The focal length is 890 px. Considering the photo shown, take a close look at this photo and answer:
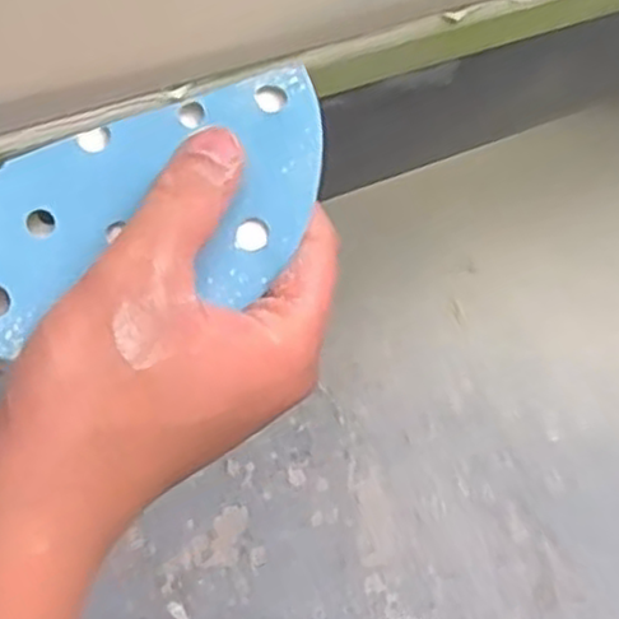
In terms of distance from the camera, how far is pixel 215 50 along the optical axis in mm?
280

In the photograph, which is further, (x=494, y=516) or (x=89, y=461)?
(x=494, y=516)

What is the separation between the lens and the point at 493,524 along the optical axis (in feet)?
2.385

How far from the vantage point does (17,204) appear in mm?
272

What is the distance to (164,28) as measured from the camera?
0.268 metres

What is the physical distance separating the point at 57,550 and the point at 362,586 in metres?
0.493

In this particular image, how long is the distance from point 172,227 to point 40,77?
0.059 meters

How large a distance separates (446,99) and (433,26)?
2.36 inches

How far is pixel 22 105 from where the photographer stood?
0.262 meters

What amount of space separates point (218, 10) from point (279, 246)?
0.254ft

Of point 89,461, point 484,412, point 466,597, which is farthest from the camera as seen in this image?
point 484,412

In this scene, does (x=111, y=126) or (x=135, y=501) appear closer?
(x=135, y=501)

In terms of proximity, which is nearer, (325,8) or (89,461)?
(89,461)

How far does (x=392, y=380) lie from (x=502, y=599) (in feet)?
0.662

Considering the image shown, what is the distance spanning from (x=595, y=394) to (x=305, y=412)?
259mm

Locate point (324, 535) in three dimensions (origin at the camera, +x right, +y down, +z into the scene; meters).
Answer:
(0.012, 0.181, 0.719)

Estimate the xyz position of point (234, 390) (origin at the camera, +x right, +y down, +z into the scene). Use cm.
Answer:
(-2.2, 2.3, 26.0)

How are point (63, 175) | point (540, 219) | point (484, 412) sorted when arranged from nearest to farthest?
1. point (63, 175)
2. point (484, 412)
3. point (540, 219)

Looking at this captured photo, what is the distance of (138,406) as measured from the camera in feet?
0.808

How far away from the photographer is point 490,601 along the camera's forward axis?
692mm

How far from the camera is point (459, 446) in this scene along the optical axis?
2.511 ft

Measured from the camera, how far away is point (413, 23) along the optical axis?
1.052ft

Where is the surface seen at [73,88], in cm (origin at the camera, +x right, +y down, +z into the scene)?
(-7.1, -6.7, 26.6)
